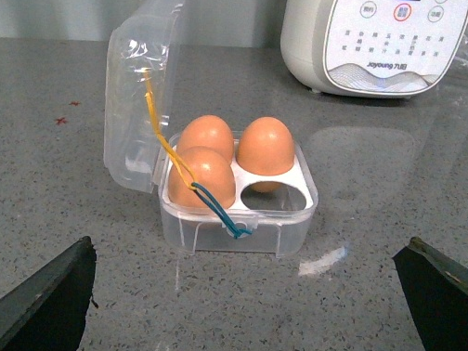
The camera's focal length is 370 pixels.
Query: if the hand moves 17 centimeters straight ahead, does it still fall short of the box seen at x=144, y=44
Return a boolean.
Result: False
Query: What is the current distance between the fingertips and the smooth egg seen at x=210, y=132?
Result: Around 15.9 centimeters.
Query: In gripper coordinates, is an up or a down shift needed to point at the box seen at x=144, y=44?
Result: Up.
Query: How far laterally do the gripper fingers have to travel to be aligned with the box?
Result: Left by 3.9 centimeters.
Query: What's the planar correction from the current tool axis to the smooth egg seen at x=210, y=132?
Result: Left by 1.0 centimeters; down by 3.3 centimeters.
